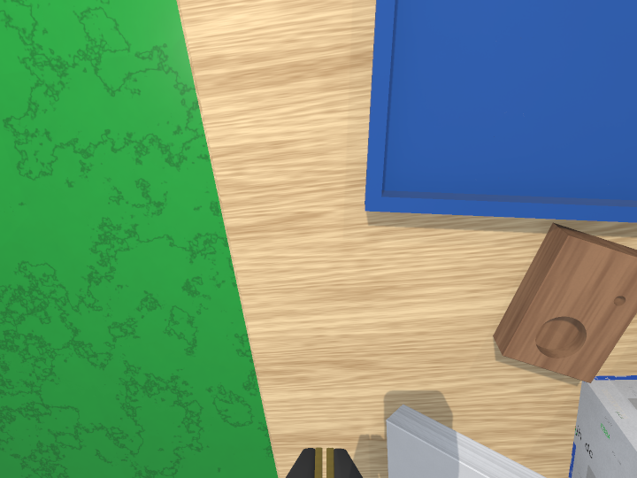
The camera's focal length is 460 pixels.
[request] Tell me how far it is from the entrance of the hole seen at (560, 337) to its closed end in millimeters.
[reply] About 8 millimeters.
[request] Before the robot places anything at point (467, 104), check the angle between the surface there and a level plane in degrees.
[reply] About 0°.
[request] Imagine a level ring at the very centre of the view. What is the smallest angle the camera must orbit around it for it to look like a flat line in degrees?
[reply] About 69°.
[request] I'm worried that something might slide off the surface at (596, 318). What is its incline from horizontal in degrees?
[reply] About 0°.
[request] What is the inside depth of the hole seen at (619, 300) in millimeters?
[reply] About 3 millimeters.
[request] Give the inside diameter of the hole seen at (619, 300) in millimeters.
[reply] About 5 millimeters.
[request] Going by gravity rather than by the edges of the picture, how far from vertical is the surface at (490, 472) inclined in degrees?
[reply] About 1°.
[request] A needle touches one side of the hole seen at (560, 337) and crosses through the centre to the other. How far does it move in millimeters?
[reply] About 23 millimeters.
